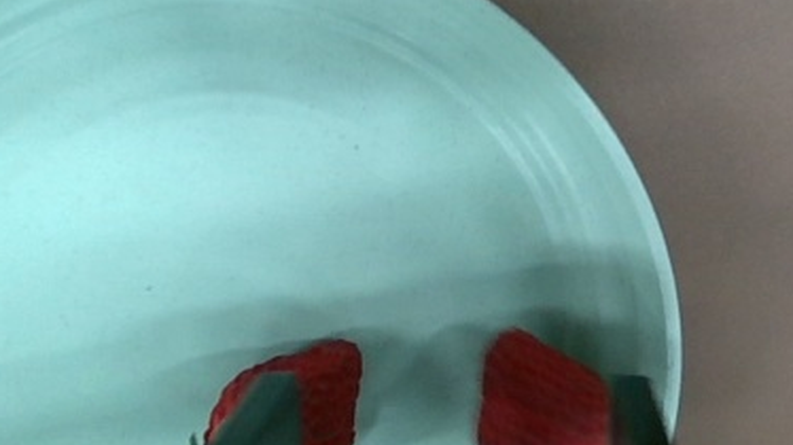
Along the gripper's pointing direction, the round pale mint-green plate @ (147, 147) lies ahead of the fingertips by 0.018 m.
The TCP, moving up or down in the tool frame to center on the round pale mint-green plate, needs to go 0.051 m up.
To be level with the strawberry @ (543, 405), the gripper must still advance 0.010 m.
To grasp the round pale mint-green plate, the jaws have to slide left.
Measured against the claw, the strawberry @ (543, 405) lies right.
